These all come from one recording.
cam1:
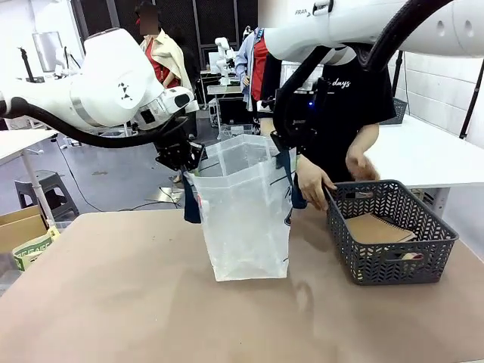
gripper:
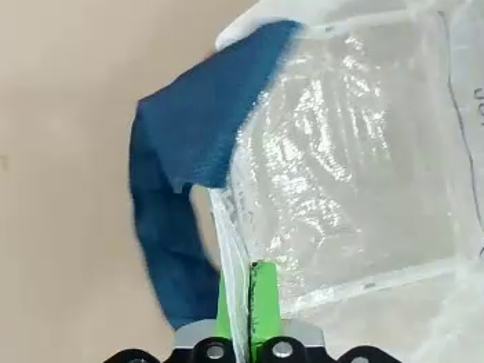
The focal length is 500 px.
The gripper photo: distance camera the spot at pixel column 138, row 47 37.6 cm.
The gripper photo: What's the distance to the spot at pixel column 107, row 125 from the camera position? 37.8 cm.
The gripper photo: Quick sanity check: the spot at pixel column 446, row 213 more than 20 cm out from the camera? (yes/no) Yes.
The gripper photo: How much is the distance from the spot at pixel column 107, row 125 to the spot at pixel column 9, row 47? 10.2 cm.
